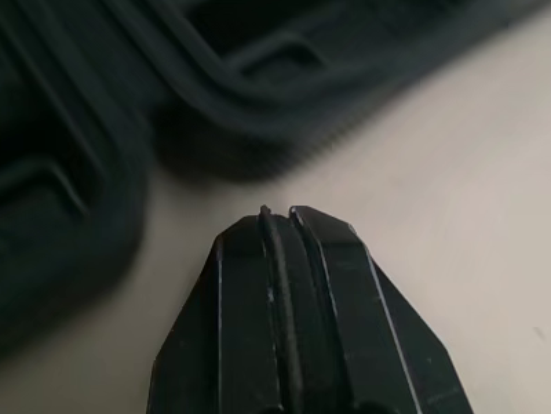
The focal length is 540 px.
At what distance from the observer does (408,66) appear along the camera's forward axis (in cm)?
9.8

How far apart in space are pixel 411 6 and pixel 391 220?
0.047 m

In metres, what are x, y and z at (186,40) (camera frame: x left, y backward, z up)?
(0.016, -0.094, 0.030)

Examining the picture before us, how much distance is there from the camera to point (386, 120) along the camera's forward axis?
0.398 ft

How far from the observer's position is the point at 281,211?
0.356ft

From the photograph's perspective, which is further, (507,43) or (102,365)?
(507,43)

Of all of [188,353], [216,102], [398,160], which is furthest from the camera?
[398,160]

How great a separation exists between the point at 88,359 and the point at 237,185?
0.137 ft

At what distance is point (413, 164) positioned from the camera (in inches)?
4.66

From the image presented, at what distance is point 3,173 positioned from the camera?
95mm

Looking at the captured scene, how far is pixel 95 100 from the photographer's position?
88mm

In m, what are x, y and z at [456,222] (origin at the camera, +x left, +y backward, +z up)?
(-0.037, -0.114, -0.003)

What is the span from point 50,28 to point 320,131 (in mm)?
52

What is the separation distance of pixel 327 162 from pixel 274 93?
27mm

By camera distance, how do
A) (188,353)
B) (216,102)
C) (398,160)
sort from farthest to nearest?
(398,160) > (216,102) > (188,353)

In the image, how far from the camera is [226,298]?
0.222 feet

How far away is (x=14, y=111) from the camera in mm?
94

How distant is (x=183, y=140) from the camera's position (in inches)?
3.72

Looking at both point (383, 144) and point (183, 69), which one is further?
point (383, 144)

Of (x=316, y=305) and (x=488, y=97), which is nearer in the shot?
(x=316, y=305)

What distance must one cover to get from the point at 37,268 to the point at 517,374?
0.084 metres

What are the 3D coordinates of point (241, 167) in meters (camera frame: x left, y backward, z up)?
(0.006, -0.098, 0.007)

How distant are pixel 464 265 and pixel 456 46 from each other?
0.044 metres
